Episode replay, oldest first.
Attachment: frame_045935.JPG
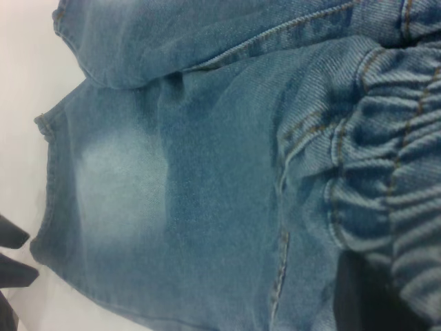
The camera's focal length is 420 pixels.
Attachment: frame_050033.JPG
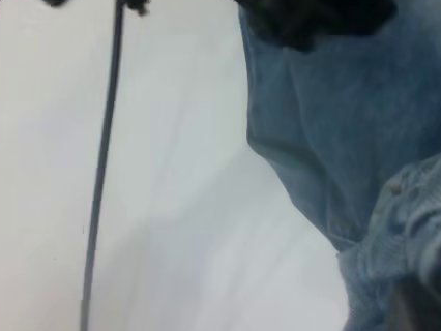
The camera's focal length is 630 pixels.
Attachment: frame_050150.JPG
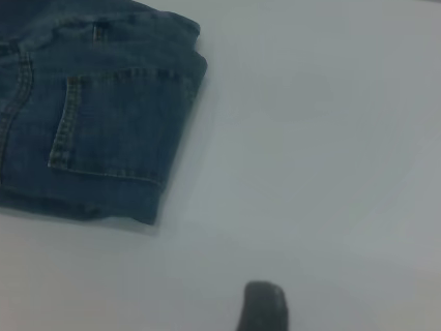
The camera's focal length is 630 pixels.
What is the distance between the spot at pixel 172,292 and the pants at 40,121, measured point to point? roughly 20 cm
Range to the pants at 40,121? roughly 56 cm
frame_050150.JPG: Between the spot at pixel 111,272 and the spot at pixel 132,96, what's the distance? roughly 16 cm
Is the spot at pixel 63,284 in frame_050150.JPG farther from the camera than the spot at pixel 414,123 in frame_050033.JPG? yes
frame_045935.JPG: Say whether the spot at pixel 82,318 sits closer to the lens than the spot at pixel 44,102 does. yes
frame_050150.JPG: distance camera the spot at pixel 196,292 roughly 47 cm
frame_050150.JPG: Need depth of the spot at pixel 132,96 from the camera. roughly 56 cm
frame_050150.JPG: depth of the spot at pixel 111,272 roughly 48 cm
